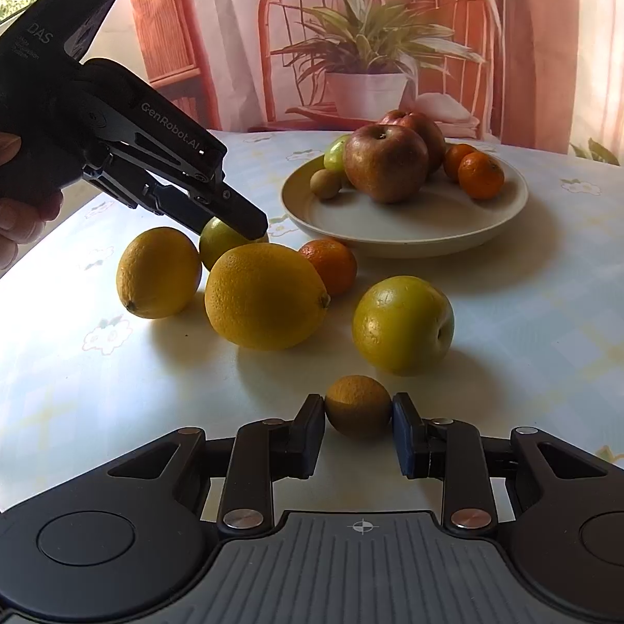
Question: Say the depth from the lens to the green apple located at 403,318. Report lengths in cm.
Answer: ~16.1 cm

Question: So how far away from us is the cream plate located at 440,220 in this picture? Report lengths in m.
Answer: ~0.285 m

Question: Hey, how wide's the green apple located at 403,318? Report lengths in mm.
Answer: ~46 mm

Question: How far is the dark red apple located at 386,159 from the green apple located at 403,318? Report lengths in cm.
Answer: ~15.5 cm

